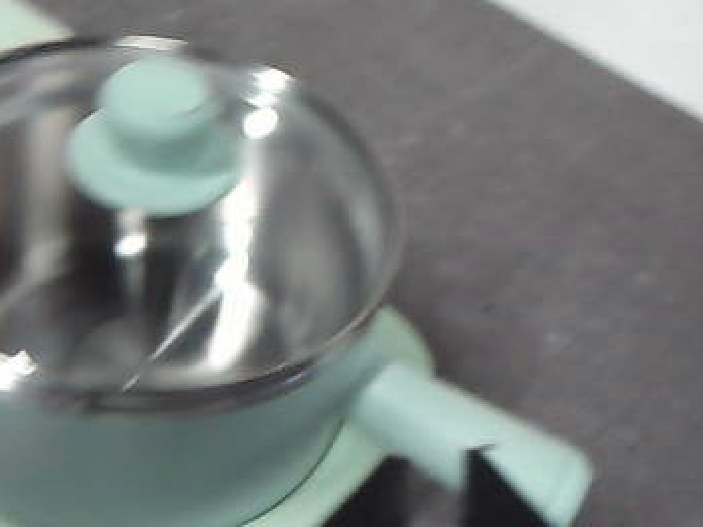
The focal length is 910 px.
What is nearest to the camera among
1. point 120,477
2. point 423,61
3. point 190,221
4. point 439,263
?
point 120,477

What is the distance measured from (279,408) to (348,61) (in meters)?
0.400

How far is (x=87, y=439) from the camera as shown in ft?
0.839

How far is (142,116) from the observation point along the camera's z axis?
0.848 ft

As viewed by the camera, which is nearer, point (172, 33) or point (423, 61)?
point (172, 33)

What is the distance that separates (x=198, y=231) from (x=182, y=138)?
5.3 centimetres

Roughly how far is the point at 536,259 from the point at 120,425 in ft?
1.075

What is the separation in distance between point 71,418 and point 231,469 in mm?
55

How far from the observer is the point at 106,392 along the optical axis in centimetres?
24.4

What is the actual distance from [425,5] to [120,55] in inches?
16.11

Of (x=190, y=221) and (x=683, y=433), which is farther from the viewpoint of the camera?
(x=683, y=433)

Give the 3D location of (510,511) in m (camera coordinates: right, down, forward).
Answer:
(0.018, 0.028, 0.101)

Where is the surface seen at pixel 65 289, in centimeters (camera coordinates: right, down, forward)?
(-9.4, 0.9, 31.0)

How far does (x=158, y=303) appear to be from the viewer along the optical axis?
1.033 feet

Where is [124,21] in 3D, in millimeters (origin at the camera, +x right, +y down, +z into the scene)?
(-145, -156, 602)

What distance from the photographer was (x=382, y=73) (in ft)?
2.046

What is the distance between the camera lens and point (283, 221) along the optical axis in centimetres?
32.2

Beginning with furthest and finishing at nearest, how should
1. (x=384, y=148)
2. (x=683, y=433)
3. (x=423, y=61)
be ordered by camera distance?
(x=423, y=61) > (x=384, y=148) > (x=683, y=433)

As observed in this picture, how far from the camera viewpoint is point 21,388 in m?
0.245

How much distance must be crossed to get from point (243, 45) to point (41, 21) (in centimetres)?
19.9

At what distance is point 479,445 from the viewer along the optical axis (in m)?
0.284

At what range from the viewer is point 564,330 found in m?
0.492

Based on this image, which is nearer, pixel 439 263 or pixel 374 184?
pixel 374 184
